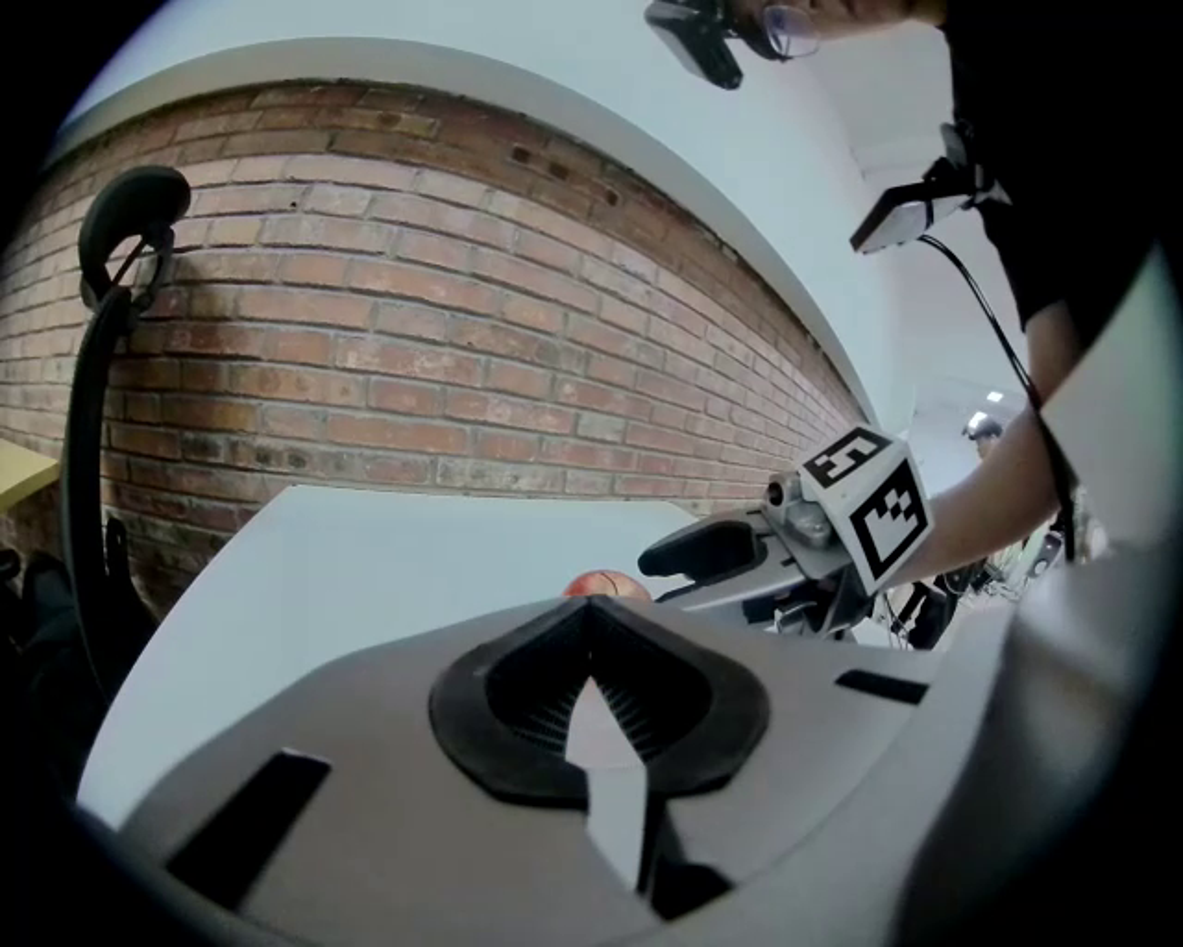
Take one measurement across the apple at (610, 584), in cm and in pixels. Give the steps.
Real span ≈ 5.5 cm
Edge pixels: (572, 582), (644, 587)
Span in the image = √((644 - 572)² + (587 - 582)²) = 72 px
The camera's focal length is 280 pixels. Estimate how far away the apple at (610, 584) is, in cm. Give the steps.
Distance from the camera = focal length · real span / span in the image = 280 · 5.5 / 72 = 21.4 cm
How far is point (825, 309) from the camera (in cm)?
68.1
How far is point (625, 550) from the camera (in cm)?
44.9
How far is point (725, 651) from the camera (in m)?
0.064
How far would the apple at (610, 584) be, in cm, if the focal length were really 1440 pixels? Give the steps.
Distance from the camera = focal length · real span / span in the image = 1440 · 5.5 / 72 = 110.0 cm
